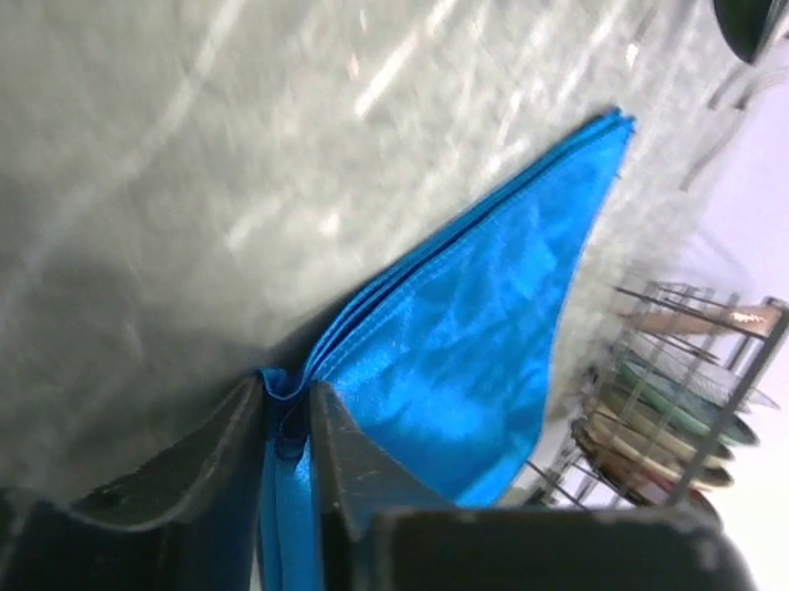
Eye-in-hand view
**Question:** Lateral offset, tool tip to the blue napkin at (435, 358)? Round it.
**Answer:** right 2 inches

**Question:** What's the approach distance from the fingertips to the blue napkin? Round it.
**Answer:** 2 inches

